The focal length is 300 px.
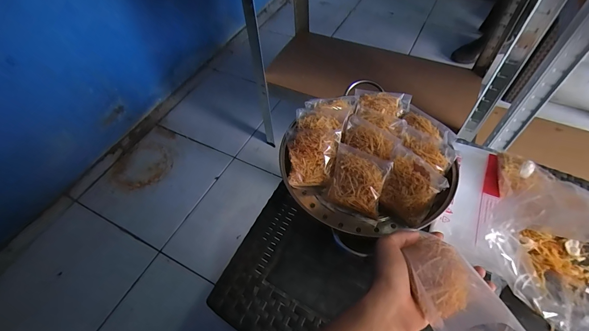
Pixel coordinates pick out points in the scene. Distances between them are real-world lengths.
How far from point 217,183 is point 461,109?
2.533 ft

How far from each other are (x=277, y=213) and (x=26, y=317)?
35.82 inches

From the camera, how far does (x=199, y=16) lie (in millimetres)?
1368

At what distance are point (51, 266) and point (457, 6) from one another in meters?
2.232

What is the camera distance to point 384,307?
0.281 metres

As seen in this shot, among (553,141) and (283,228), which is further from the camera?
(553,141)

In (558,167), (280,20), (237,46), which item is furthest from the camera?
(280,20)

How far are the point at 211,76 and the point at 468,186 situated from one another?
1147 millimetres

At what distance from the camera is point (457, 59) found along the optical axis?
1.395 m

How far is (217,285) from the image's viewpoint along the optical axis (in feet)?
1.356

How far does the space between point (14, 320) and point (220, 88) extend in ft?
3.337

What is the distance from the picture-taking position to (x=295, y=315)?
15.12 inches

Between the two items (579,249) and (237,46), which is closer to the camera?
(579,249)

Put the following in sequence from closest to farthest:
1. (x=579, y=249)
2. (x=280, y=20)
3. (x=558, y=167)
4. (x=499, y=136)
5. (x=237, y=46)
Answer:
(x=579, y=249)
(x=499, y=136)
(x=558, y=167)
(x=237, y=46)
(x=280, y=20)

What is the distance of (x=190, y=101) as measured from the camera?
1279mm

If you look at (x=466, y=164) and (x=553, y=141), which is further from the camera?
(x=553, y=141)

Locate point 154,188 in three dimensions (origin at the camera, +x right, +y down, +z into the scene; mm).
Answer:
(-486, 78, 1026)

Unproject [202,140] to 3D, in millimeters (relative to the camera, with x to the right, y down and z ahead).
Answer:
(-369, -99, 1187)

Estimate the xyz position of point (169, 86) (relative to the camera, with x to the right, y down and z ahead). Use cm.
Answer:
(-56.4, -35.6, 133.8)

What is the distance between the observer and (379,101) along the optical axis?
1.692 feet

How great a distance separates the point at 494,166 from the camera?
1.560ft

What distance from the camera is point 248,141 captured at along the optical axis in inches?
44.06

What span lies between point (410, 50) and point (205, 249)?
125.7 centimetres
